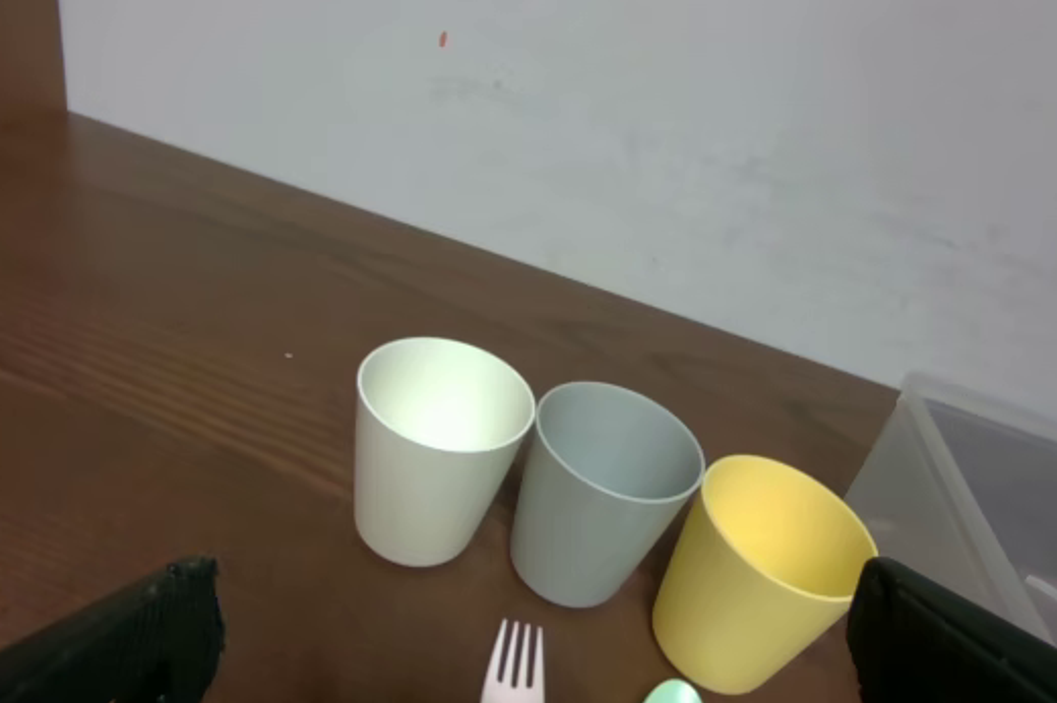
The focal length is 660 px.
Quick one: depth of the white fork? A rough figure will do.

about 26cm

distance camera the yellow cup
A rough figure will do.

about 26cm

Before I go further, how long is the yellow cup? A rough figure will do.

about 10cm

